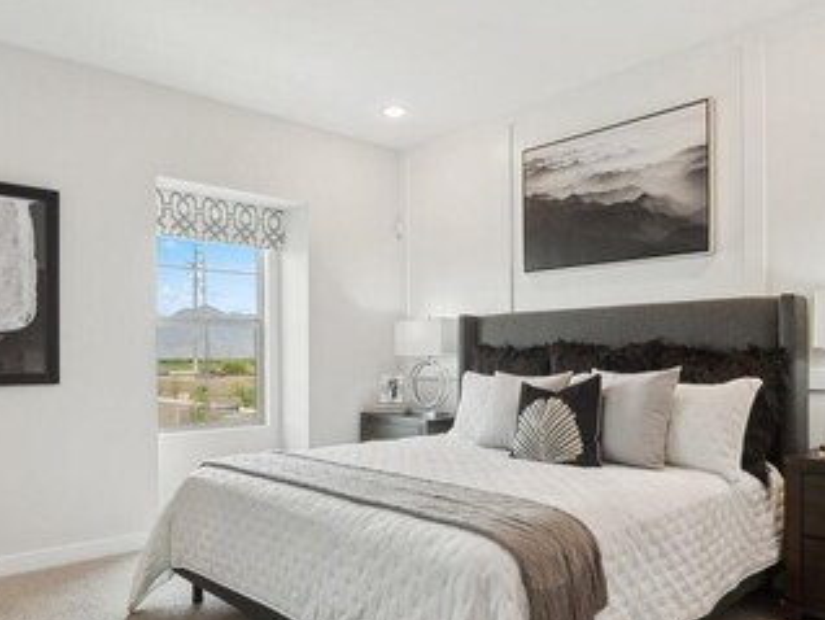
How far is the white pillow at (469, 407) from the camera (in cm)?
385.2
